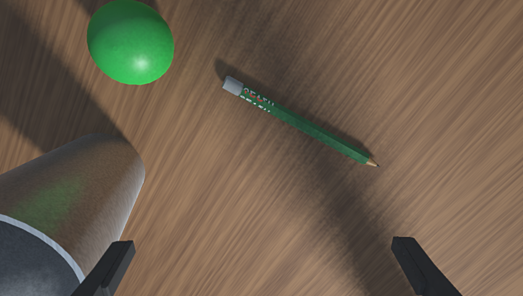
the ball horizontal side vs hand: Left.
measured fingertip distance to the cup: 0.085 metres.
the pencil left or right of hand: Right.
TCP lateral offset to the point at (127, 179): Left by 0.082 metres.
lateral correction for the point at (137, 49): Left.
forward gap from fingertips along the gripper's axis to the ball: 0.056 metres.
